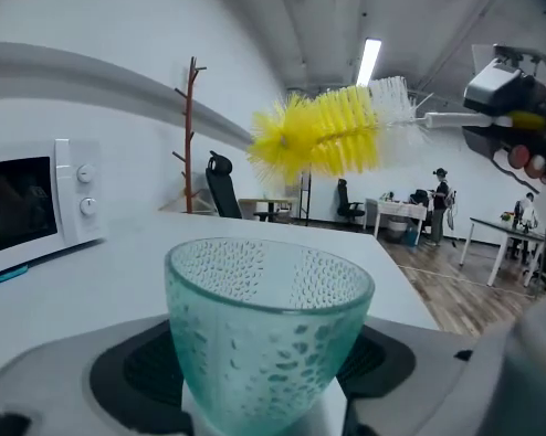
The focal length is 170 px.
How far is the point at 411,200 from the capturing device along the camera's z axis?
10.444 feet

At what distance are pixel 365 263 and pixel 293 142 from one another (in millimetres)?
278

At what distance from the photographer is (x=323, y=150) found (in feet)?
0.32

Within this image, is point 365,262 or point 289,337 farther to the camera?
point 365,262

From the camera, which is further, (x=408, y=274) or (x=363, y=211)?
(x=363, y=211)

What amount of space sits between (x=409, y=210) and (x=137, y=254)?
3560 millimetres

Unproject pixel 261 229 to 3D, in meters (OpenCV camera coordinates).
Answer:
(-0.035, 0.033, 0.504)

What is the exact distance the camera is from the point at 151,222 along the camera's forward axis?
0.53m

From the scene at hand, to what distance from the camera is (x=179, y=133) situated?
100.7 centimetres

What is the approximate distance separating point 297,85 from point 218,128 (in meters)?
2.59

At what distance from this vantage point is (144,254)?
0.27 metres

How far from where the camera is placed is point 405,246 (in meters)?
2.52

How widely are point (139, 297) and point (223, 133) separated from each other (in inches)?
65.81

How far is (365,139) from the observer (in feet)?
0.29

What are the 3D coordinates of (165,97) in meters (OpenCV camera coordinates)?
(-0.648, -0.769, 0.803)

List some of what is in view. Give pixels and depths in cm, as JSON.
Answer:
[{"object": "cup", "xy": [268, 337], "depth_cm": 6.1}]

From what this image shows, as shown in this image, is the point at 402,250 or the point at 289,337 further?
the point at 402,250

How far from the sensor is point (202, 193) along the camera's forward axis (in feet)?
4.21
